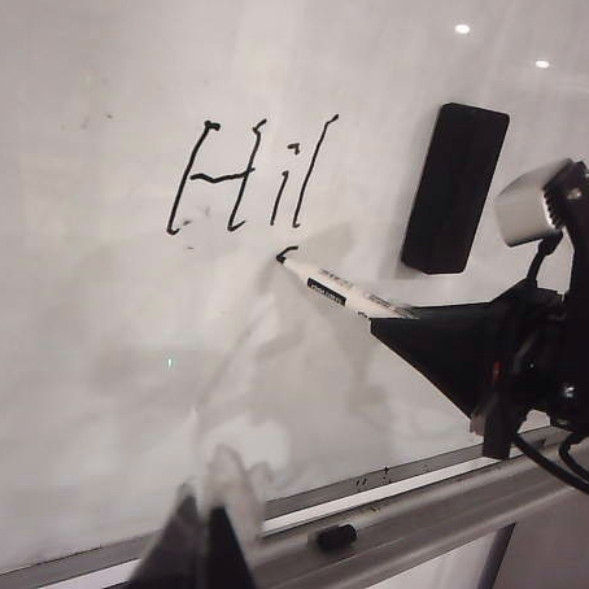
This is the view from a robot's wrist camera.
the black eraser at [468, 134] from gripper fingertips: 15.3 in.
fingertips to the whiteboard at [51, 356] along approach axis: 7.7 in.
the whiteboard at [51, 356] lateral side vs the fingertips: Left.
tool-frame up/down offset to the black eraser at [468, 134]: 1.3 in down.
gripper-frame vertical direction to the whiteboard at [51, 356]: Down.
